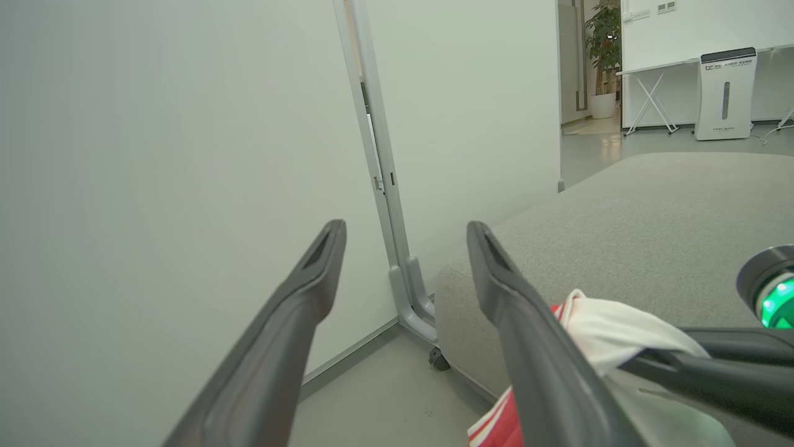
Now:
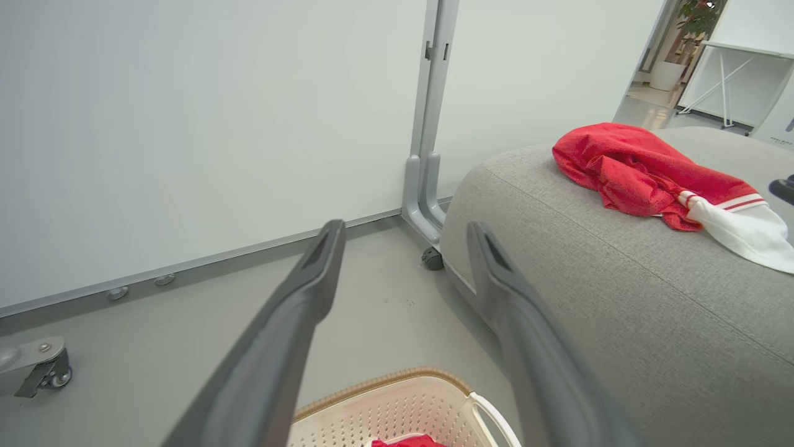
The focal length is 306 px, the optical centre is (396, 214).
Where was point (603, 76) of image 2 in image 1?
[534, 144]
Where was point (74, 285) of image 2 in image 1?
out of view
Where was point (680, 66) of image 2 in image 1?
[610, 94]
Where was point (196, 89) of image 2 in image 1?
[195, 280]
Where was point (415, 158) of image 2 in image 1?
[396, 267]
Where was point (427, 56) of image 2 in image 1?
[378, 187]
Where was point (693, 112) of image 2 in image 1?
[639, 129]
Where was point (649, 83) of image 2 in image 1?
[591, 116]
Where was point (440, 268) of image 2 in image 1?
[448, 368]
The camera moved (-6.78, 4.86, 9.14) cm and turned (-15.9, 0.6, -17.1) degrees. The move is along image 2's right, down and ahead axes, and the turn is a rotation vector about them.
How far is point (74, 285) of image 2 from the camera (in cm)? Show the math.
In image 1: out of view, so can't triangulate
Depth ≈ 52.2 cm
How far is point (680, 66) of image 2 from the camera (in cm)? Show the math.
In image 1: (610, 94)
Lens distortion: too large to triangulate
Depth ≈ 350.6 cm
